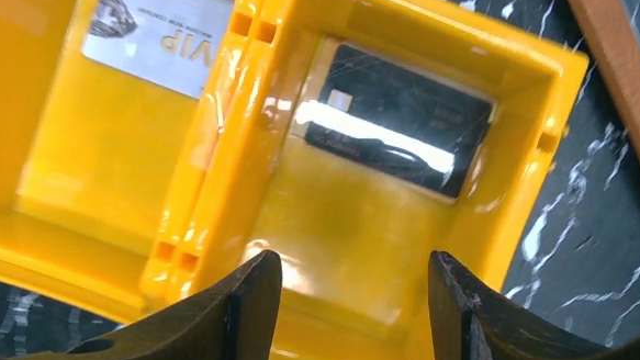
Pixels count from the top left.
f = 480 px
Can the hand, opened 10 cm, get around the black credit card?

yes

how far between the bin at (x=354, y=200) and the black credit card at (x=396, y=122)
No need to be exact. Tell me briefly.

~5 cm

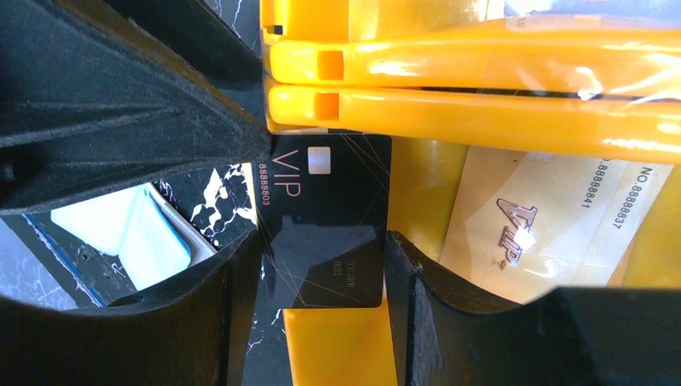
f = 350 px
Can the hand, opened 8 cm, get around the black card?

yes

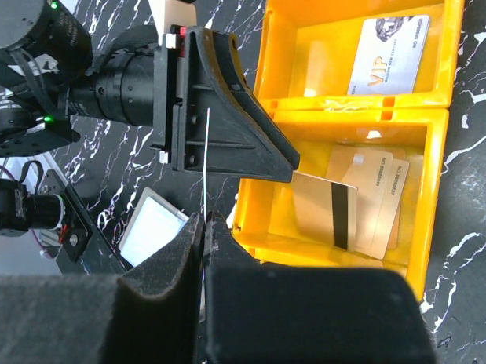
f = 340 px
Can the hand, opened 3 cm, get around the tan card at (x=325, y=198)?

no

